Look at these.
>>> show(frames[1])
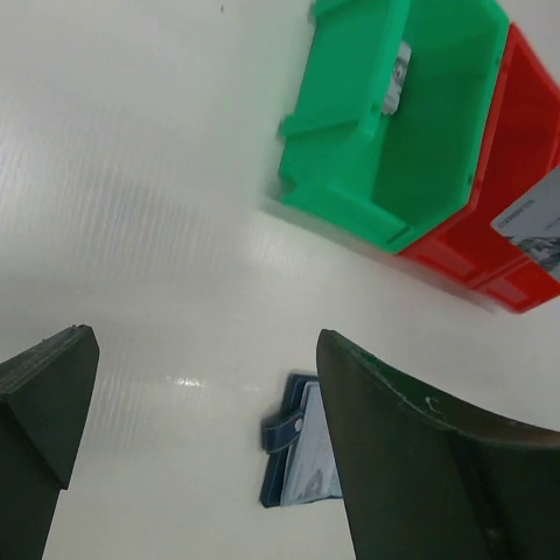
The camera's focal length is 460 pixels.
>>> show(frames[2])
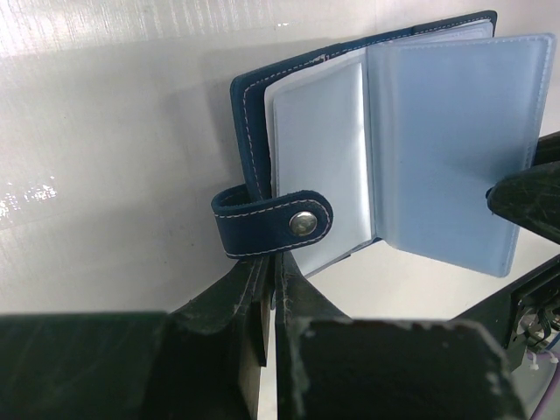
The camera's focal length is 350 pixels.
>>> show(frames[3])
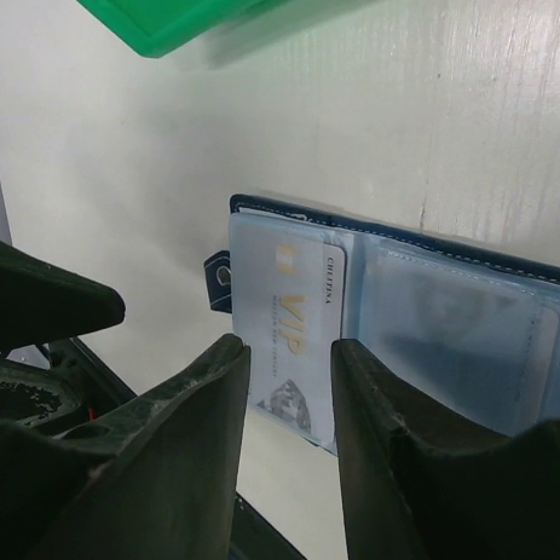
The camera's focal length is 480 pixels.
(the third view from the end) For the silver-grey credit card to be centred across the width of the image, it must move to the left.
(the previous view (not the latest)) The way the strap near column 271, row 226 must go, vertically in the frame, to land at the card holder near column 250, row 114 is up.
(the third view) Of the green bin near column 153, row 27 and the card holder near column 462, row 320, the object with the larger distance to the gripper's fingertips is the green bin.
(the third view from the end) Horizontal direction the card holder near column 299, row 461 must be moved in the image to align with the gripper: left.
